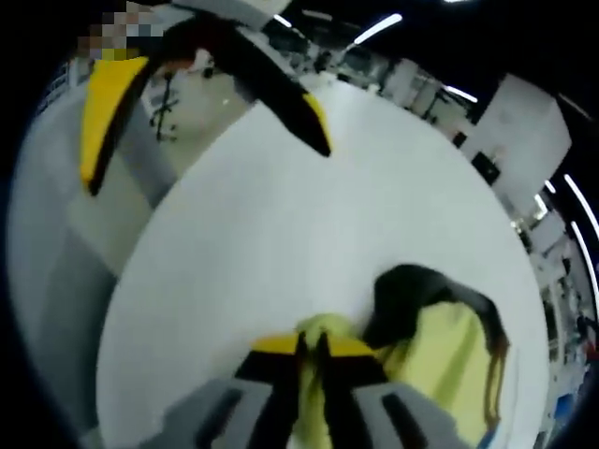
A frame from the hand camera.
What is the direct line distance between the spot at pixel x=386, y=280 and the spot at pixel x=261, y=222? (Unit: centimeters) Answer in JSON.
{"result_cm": 12.2}

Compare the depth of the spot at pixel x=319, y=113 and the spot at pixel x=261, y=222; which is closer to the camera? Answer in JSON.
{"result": "spot at pixel x=319, y=113"}

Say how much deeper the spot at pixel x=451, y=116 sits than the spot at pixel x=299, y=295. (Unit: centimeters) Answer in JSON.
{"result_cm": 298.0}

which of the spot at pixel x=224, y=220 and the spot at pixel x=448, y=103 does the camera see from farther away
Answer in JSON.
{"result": "spot at pixel x=448, y=103"}

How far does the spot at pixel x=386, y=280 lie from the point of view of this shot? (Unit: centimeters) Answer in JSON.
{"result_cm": 16.4}

